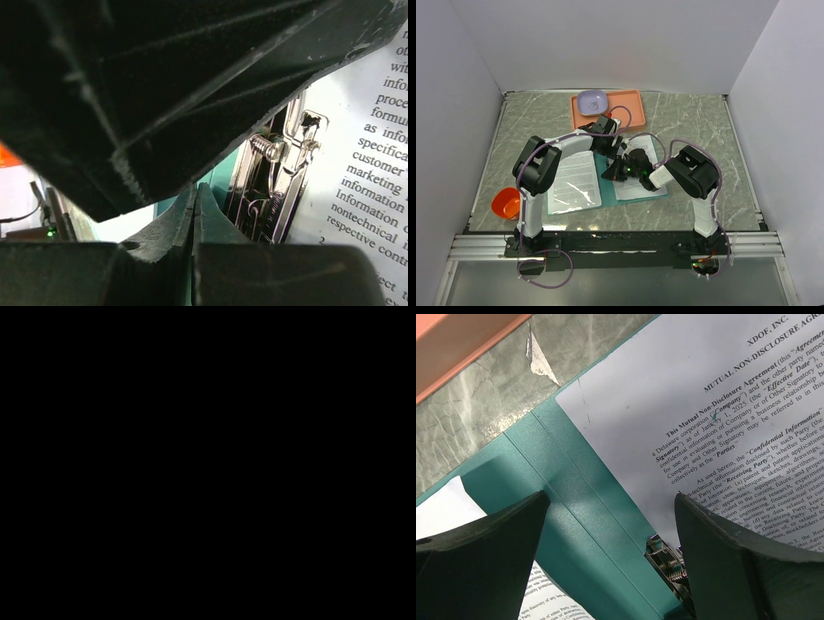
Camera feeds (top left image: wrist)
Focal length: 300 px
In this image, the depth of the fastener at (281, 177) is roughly one hundred fourteen millimetres.
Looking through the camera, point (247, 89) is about sixty-seven millimetres away.
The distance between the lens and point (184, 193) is one hundred twenty-four millimetres.
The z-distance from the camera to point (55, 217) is four hundred thirty-seven millimetres.
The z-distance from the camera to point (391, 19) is seventy-two millimetres.
